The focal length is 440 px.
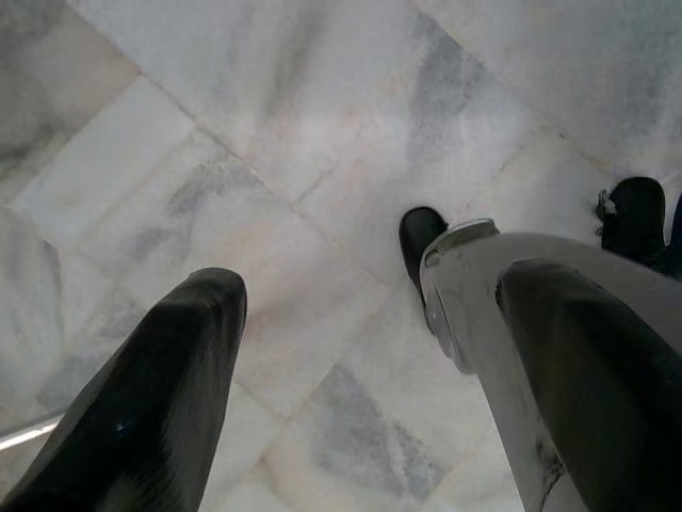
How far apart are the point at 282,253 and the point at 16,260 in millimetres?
431

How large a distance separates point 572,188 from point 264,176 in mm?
426

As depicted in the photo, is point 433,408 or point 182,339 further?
point 433,408

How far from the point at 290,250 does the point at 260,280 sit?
6.4 centimetres

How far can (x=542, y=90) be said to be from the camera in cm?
57.4

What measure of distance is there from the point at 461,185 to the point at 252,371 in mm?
417

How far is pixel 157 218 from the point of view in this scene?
0.646 m

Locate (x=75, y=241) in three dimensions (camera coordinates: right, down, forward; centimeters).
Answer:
(-41.6, -2.2, 66.6)

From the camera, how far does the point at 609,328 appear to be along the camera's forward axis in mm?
68

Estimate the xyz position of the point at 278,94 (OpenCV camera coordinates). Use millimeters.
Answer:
(-93, -225, 604)

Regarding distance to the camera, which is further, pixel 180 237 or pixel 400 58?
pixel 180 237

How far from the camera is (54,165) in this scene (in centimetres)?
65.0

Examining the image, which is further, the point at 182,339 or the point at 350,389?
the point at 350,389

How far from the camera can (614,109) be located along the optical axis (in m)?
0.569

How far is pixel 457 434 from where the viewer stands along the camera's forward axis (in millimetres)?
649

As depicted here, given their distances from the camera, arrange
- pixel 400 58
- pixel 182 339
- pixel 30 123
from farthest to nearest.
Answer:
1. pixel 30 123
2. pixel 400 58
3. pixel 182 339

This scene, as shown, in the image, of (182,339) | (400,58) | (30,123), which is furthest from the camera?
(30,123)

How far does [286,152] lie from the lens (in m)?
0.614

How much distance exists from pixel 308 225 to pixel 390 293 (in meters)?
0.154

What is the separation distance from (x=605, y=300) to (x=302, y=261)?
57.1 centimetres

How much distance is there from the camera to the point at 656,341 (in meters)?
0.065

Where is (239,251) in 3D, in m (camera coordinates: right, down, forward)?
(-0.156, -0.007, 0.642)

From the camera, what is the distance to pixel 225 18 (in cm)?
59.7
